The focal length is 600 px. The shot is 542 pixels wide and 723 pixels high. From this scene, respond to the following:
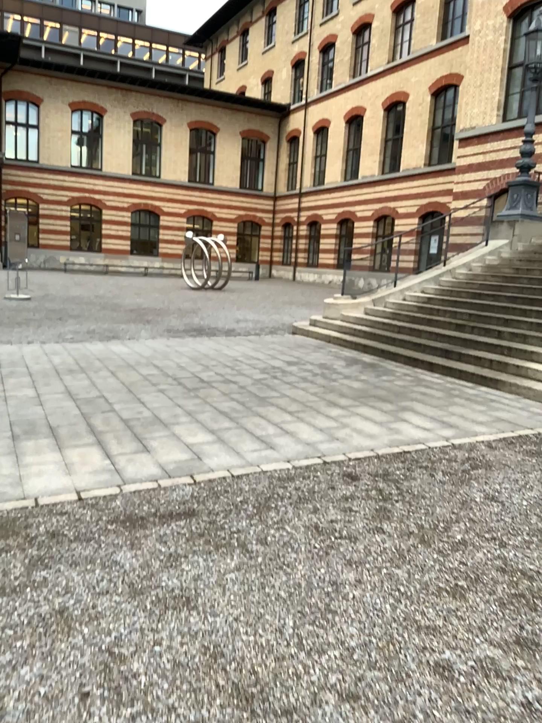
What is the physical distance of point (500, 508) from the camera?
367 centimetres

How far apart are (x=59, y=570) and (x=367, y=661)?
4.85 ft

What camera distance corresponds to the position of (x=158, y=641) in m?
2.33

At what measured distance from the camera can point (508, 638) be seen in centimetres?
242

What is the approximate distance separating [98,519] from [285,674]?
5.30 feet

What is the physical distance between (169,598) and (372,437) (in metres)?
2.70

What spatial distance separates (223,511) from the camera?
11.7ft

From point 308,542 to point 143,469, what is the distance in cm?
143

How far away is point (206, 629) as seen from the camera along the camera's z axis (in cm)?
241

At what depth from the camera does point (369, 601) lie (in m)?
2.64

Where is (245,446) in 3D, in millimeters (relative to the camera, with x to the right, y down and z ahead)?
(-187, 714, 4656)

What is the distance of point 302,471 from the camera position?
167 inches

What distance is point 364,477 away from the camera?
418 cm

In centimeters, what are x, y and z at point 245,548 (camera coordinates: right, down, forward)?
(-13, 100, 311)

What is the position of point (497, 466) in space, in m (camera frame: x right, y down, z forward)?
(1.66, 0.82, 4.43)

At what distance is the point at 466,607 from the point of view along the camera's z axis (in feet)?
8.63
